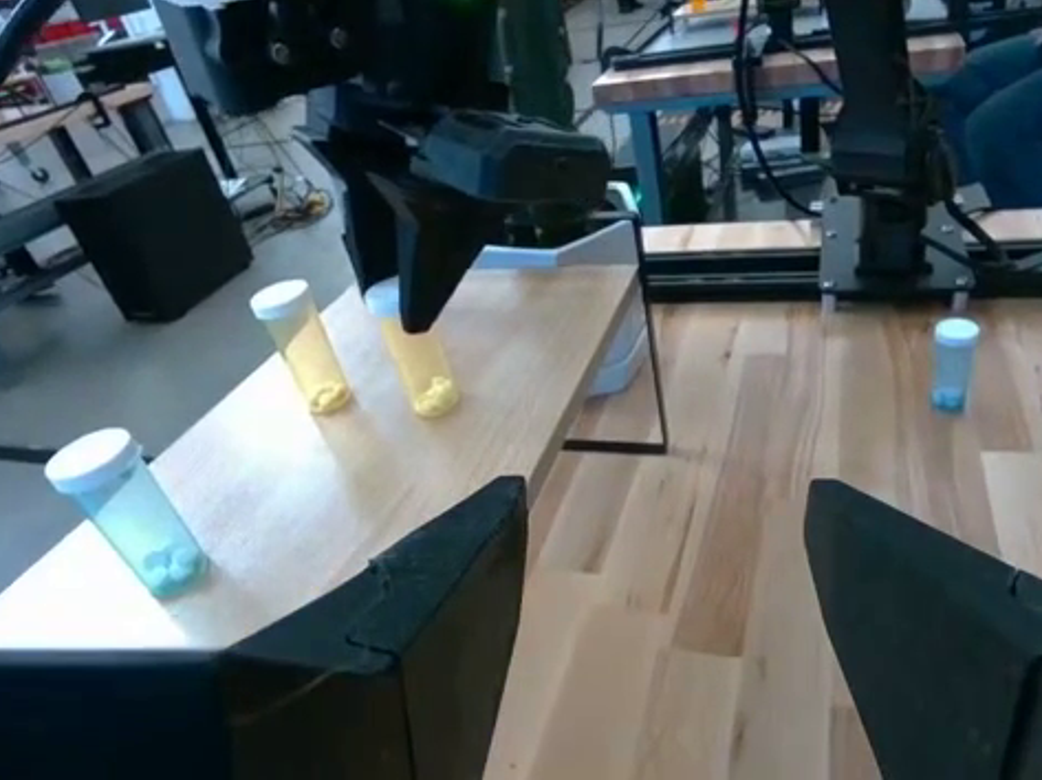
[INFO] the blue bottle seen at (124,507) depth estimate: 24 cm
